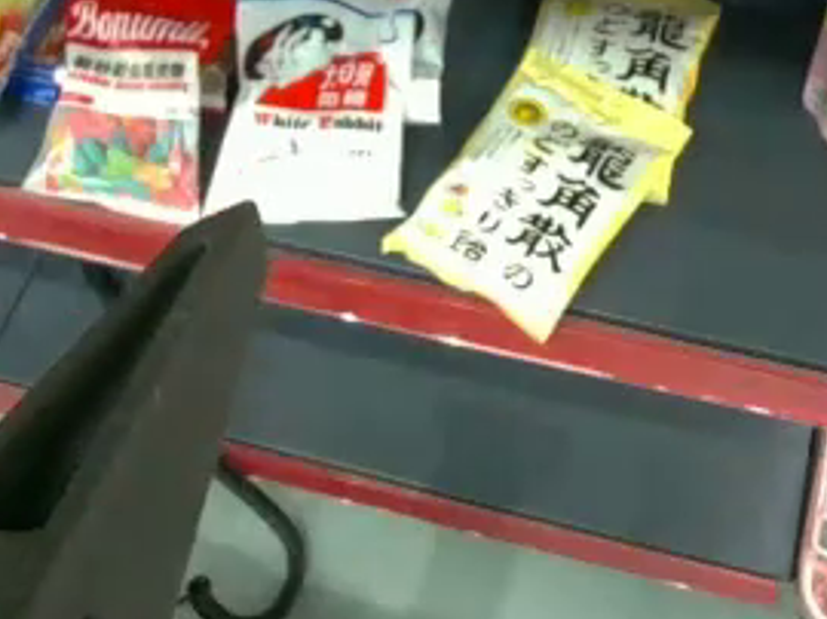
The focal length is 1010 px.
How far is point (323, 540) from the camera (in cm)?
109.7
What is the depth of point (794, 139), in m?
0.735
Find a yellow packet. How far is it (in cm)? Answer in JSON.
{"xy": [528, 206], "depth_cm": 67.8}
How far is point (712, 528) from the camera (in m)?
1.010
